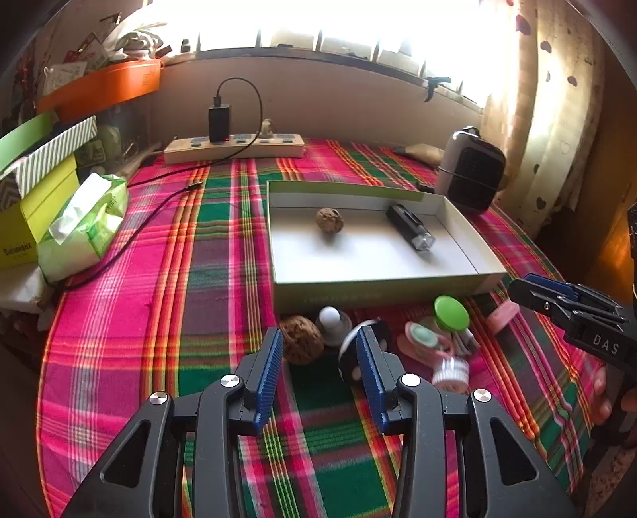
I want to know how far the spot at pixel (462, 234) is from the camera. It's roughly 27.2 centimeters from the lens.
The spot at pixel (526, 243) is less than 80 centimeters from camera, true? yes
Who is nearer to the camera, the spot at pixel (441, 366) or the spot at pixel (374, 339)? the spot at pixel (374, 339)
Could you tell me how far apart the spot at pixel (441, 366) and the spot at pixel (526, 243) really are? Around 40.4 centimeters.
